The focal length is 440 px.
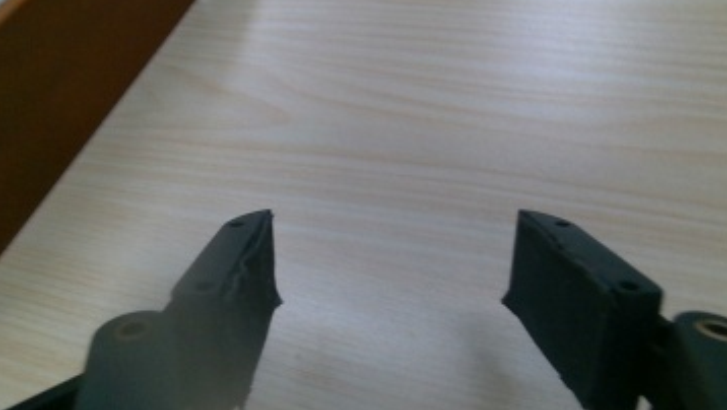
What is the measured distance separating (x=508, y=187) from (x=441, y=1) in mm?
108

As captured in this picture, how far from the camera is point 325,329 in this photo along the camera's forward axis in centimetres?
13.0

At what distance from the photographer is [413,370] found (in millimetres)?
122

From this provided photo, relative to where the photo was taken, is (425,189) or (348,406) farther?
(425,189)

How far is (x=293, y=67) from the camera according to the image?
0.628ft

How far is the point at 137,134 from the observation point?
175 mm

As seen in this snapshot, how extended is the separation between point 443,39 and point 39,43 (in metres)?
0.153

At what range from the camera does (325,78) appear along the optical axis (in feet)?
0.612

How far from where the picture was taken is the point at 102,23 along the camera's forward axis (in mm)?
169

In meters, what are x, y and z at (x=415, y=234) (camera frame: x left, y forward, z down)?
(-0.017, 0.145, 0.010)

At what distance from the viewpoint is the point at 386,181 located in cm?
15.7

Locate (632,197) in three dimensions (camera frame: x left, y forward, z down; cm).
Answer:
(-9.0, 14.9, -0.2)

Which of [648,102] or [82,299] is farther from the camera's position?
[648,102]

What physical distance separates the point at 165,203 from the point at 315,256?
0.195 feet

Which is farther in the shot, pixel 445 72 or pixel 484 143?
pixel 445 72

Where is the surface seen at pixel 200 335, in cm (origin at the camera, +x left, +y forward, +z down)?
(2.5, 6.6, 2.0)

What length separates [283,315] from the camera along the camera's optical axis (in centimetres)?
13.3

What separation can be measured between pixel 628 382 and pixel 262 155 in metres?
0.134

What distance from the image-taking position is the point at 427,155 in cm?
16.2

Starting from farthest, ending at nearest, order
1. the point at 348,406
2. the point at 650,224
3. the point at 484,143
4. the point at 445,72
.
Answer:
the point at 445,72
the point at 484,143
the point at 650,224
the point at 348,406

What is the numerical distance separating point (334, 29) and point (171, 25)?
77 millimetres

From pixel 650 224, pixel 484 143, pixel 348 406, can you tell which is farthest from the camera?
pixel 484 143

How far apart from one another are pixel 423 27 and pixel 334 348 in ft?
0.481
